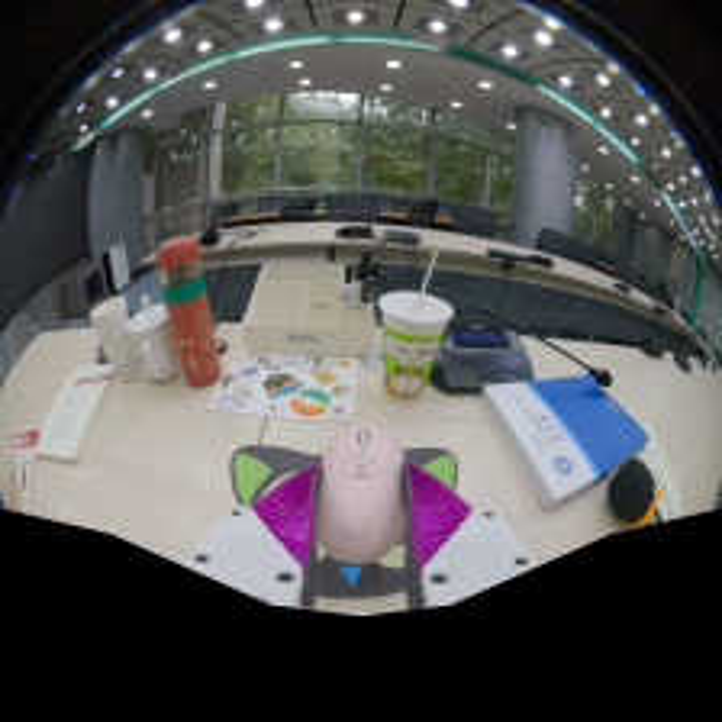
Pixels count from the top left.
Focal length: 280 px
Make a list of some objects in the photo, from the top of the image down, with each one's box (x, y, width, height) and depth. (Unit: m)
1. red bottle: [158, 235, 64, 152], 0.282 m
2. beige storage box: [245, 261, 129, 94], 0.472 m
3. white paper cup: [380, 290, 74, 110], 0.307 m
4. white ceramic mug: [126, 297, 51, 83], 0.319 m
5. sticker sheet: [206, 351, 152, 71], 0.401 m
6. blue and white book: [483, 374, 165, 135], 0.301 m
7. cat-shaped mouse pad: [229, 445, 229, 155], 0.273 m

